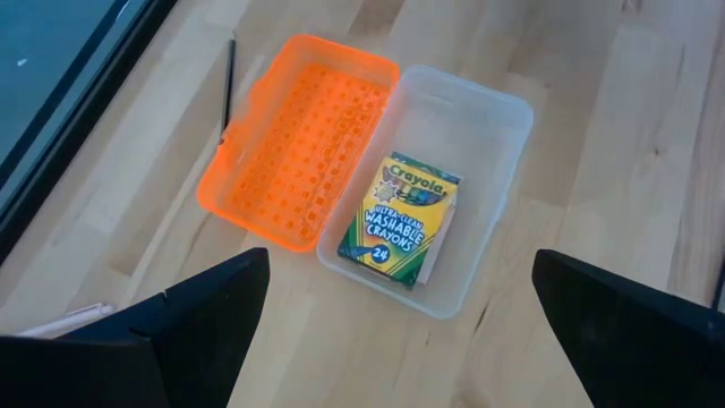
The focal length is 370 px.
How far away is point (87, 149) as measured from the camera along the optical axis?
42.5 cm

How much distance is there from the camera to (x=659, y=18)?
15.59 inches

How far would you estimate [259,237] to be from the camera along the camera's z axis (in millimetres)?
370

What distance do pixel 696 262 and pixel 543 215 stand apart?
13.2 cm

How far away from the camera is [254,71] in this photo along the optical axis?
1.422 ft

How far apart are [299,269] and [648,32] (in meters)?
0.447

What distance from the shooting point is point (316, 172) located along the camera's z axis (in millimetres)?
380

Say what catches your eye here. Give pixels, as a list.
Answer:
- clear box (499, 146)

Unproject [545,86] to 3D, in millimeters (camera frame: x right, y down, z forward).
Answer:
(190, -128, 385)

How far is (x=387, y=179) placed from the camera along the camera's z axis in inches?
12.96

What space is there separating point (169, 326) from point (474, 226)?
1.029 ft

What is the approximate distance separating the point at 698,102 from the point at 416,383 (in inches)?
15.30

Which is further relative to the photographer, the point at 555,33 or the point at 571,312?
the point at 555,33

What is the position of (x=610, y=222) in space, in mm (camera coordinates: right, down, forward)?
(226, 14, 336)

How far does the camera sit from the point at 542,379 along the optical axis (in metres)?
0.305

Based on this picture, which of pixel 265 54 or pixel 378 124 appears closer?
pixel 378 124

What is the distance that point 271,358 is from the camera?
0.333 m

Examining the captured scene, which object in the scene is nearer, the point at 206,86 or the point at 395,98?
the point at 395,98
